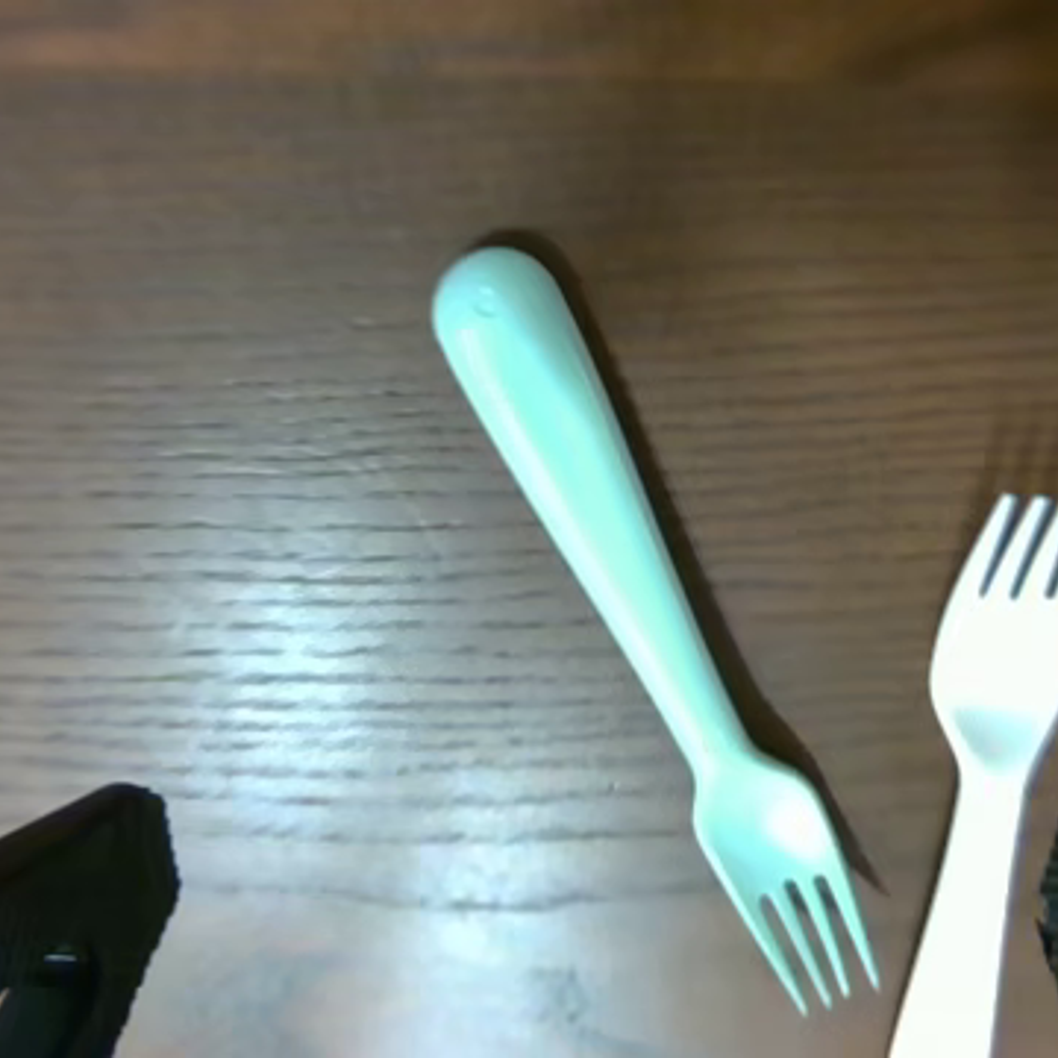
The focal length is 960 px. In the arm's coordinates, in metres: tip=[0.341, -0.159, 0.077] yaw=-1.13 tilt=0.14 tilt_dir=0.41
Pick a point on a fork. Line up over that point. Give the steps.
Fork: pixel (501, 312)
Spot straight below the gripper: (599, 587)
Gap right in the image: about -0.016 m
Gap up in the image: about 0.050 m
Image right, in the arm's axes = (cos(yaw), sin(yaw)) = (cos(-1.13), sin(-1.13)) = (0.427, -0.904)
Image up, in the arm's axes = (-sin(yaw), cos(yaw)) = (0.904, 0.427)
Move = gap right * image right + gap up * image up = -0.016 * (0.427, -0.904) + 0.050 * (0.904, 0.427) = (0.038, 0.036) m
Target = tip + move = (0.341, -0.159) + (0.038, 0.036) = (0.379, -0.123) m
Length of the move = sqrt(0.038^2 + 0.036^2) = 0.052 m
Lined up before the move (within 0.02 m)? 0.052 >= 0.02, so no
